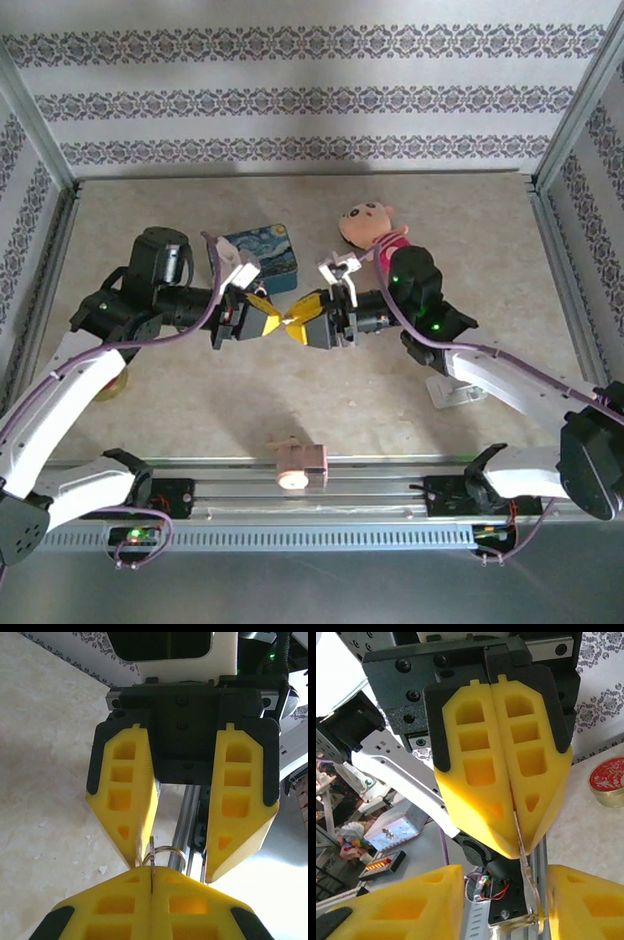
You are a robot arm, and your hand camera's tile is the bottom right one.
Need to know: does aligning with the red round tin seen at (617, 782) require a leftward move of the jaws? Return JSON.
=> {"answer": false}
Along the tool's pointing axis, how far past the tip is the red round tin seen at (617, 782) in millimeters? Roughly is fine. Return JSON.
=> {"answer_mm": 351}
